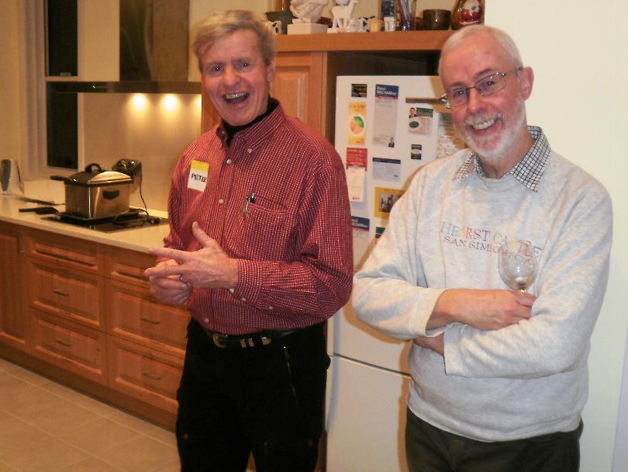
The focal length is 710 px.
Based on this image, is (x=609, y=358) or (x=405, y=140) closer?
(x=609, y=358)

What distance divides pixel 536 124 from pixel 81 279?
2.71m

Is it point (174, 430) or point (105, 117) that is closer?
point (174, 430)

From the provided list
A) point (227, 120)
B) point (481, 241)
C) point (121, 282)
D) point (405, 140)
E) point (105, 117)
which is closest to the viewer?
point (481, 241)

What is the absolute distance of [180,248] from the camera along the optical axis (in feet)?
6.54

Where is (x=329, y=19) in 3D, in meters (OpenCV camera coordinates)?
(0.07, -0.91, 2.97)

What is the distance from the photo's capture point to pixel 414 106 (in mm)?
2431

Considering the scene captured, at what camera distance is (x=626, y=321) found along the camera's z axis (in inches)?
61.6

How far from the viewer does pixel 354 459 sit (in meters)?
2.70

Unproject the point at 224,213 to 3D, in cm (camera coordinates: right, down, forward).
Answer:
(-23, -6, 181)

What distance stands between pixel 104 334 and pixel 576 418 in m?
2.72

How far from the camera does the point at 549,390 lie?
134 centimetres

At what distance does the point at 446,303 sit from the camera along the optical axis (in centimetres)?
134

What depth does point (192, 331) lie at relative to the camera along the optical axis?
6.26ft

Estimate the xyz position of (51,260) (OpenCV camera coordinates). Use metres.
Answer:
(-1.42, 0.13, 3.82)

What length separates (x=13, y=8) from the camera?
16.2 feet

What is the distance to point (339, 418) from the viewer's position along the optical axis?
272 cm

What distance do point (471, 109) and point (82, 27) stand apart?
12.4 ft

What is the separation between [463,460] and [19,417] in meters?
2.80

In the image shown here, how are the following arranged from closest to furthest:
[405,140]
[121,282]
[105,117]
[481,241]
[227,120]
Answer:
[481,241], [227,120], [405,140], [121,282], [105,117]

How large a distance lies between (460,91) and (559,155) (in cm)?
26

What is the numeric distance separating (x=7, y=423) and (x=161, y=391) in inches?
30.8

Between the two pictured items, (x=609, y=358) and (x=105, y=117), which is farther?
(x=105, y=117)
